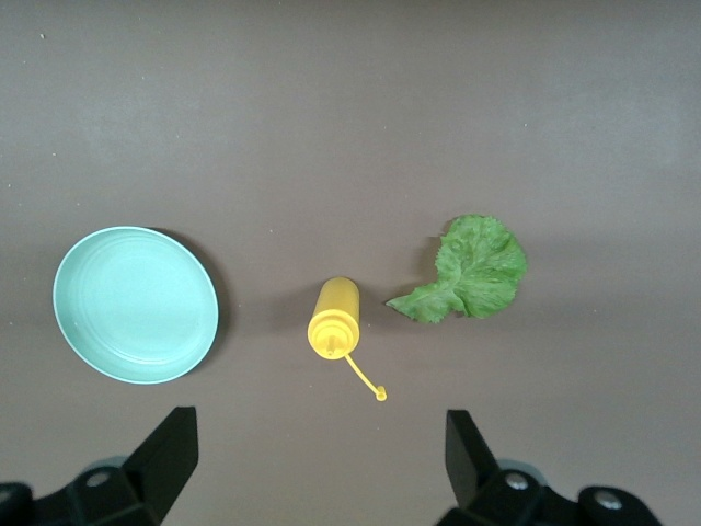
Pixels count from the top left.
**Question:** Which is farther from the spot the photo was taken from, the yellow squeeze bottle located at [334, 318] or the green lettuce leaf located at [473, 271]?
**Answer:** The green lettuce leaf.

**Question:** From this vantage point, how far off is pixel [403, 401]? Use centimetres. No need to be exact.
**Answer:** 55 centimetres.

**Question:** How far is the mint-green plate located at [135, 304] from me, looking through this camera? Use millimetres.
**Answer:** 523 millimetres.

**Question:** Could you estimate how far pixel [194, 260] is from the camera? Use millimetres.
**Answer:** 492 millimetres.

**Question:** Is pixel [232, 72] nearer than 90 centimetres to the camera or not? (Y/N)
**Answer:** Y.

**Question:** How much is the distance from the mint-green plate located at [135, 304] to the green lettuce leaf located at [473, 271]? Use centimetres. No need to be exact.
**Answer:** 42 centimetres.

